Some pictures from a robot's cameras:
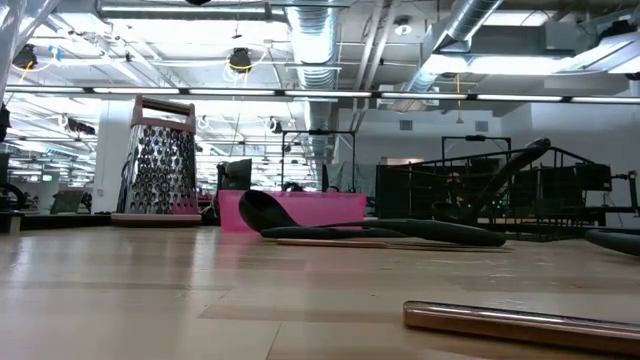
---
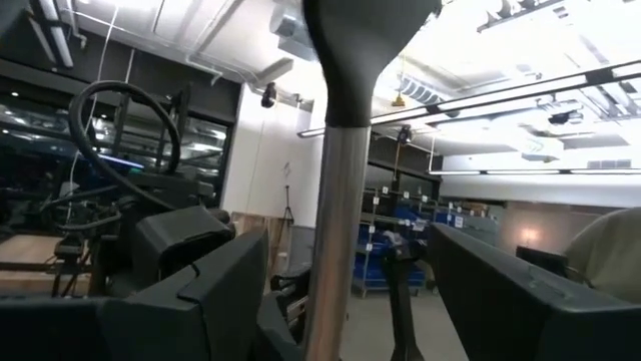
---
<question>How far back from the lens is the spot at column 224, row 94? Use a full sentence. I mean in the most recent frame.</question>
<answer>The distance from the camera to the spot at column 224, row 94 comes out to 4.93 m.</answer>
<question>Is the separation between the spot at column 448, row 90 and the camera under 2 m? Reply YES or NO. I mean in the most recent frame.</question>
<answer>NO</answer>
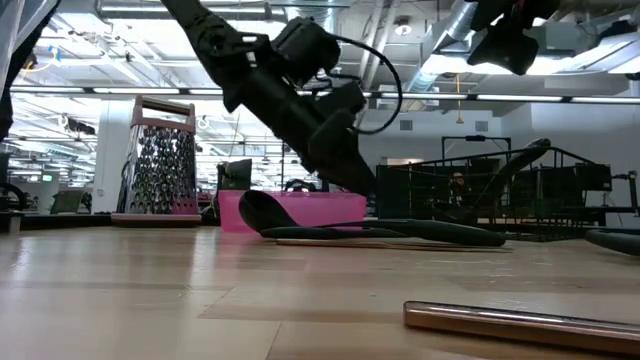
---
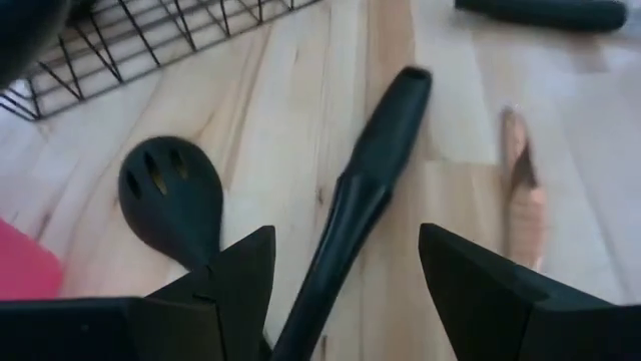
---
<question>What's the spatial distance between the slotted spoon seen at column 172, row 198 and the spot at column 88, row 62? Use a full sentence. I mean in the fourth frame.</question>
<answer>The actual distance between the slotted spoon seen at column 172, row 198 and the spot at column 88, row 62 is close to 0.16 m.</answer>
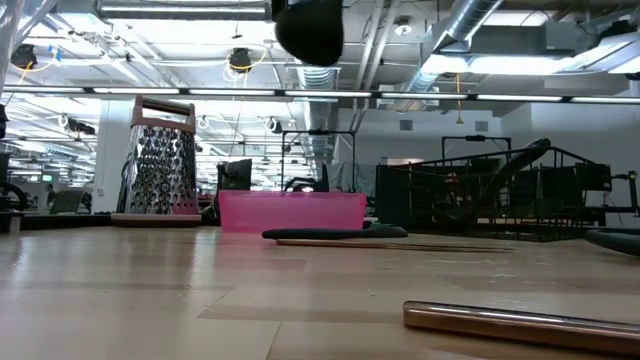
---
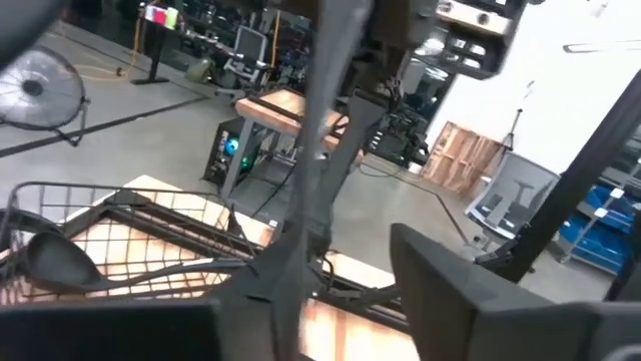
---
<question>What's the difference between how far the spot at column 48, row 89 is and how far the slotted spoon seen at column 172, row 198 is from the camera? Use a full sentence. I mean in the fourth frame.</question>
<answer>The distance from the camera to the spot at column 48, row 89 minus the distance to the slotted spoon seen at column 172, row 198 comes out to 0.06 m.</answer>
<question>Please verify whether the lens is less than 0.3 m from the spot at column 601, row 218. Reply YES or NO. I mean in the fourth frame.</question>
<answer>YES</answer>
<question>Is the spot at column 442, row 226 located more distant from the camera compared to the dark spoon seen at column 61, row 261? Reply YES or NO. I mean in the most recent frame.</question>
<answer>YES</answer>
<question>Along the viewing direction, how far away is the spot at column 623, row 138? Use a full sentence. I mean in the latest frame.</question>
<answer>The image puts the spot at column 623, row 138 at a depth of 0.48 m.</answer>
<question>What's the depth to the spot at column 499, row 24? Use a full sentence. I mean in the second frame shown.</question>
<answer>Along the camera's viewing axis, the spot at column 499, row 24 is 2.22 m out.</answer>
